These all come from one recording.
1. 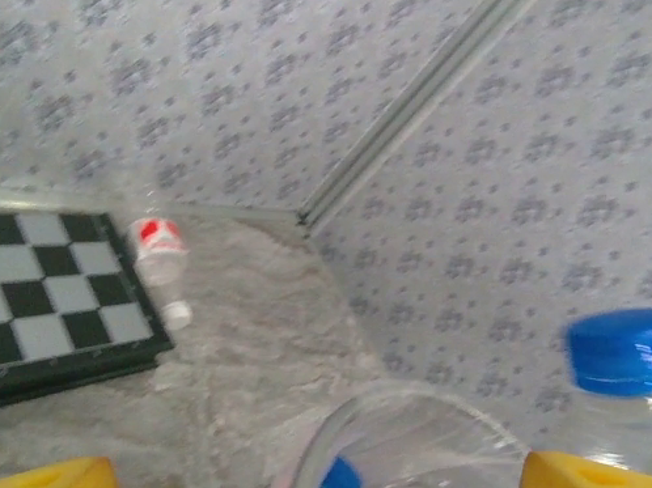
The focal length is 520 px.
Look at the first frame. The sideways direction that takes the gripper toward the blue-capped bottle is right.
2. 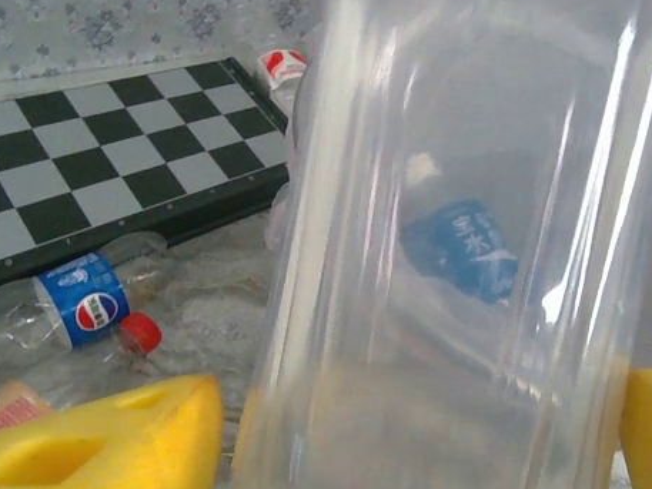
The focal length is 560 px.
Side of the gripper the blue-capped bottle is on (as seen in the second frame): left
